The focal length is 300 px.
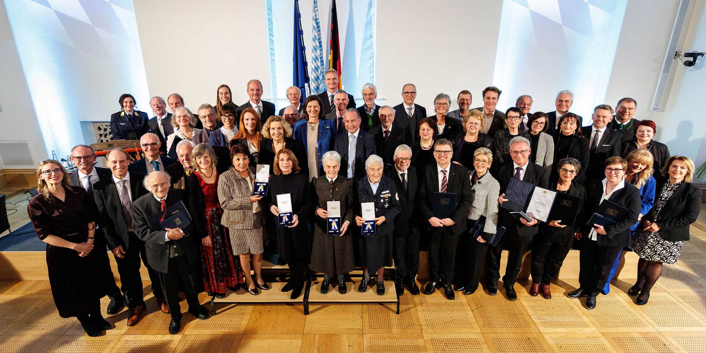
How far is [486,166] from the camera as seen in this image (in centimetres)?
297

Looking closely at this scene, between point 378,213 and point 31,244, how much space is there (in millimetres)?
4477

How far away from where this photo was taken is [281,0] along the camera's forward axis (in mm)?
5883

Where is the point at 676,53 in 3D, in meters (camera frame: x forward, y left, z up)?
(5.49, -5.87, 2.23)

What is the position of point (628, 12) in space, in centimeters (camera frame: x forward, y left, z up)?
(537, -490, 291)

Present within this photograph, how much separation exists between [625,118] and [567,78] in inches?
94.1

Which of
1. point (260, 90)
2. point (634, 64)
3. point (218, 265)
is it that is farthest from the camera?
point (634, 64)

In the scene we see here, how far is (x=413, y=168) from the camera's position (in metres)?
3.00

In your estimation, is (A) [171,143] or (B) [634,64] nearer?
(A) [171,143]

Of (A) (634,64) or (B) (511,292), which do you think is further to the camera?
(A) (634,64)

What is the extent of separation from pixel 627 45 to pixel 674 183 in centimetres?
398

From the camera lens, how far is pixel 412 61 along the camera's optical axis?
5.74 metres

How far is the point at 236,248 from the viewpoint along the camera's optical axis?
293cm

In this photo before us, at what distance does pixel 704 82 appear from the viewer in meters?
5.37

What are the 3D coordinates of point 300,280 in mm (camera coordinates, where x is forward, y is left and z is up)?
(3174, 546, -1090)

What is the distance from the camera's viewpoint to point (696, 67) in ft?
17.8

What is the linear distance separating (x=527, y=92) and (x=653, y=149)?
9.24ft

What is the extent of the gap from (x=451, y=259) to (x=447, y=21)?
14.6 ft

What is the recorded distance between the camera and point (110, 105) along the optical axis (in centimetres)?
616

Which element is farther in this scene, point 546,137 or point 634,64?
point 634,64

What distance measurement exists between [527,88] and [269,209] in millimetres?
5778

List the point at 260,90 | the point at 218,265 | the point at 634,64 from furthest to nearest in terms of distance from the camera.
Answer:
the point at 634,64
the point at 260,90
the point at 218,265

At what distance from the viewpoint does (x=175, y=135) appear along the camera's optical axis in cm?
354
